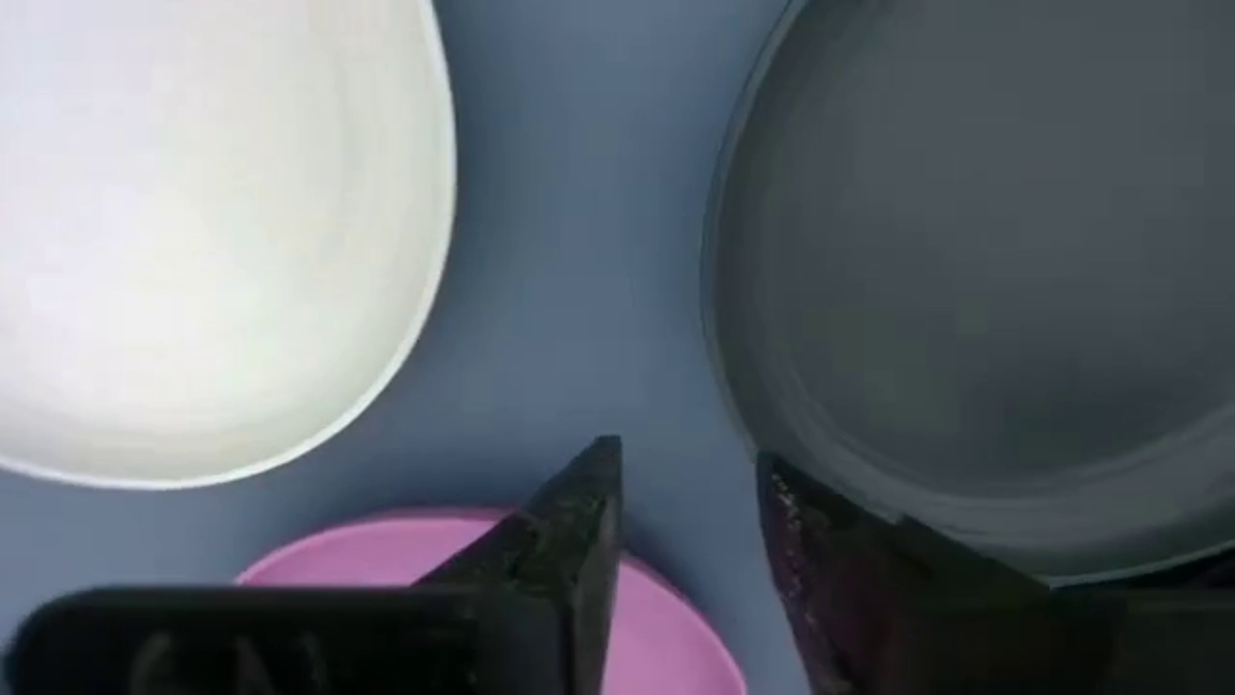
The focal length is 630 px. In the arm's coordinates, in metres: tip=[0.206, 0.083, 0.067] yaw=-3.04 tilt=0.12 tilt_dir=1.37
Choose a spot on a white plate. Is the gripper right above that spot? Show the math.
White plate: pixel (228, 126)
Spot straight below the gripper: (668, 293)
Offset right in the image ~ -0.111 m
Offset up in the image ~ 0.046 m
Image right, in the arm's axes = (cos(yaw), sin(yaw)) = (cos(-3.04), sin(-3.04)) = (-0.995, -0.101)
Image up, in the arm's axes = (-sin(yaw), cos(yaw)) = (0.101, -0.995)
Move = offset right * image right + offset up * image up = -0.111 * (-0.995, -0.101) + 0.046 * (0.101, -0.995) = (0.115, -0.035) m
Target = tip + move = (0.206, 0.083) + (0.115, -0.035) = (0.321, 0.048) m
Length of the move = sqrt(0.115**2 + (-0.035)**2) = 0.120 m
Lined up (within 0.02 m)? 0.120 >= 0.02, so no
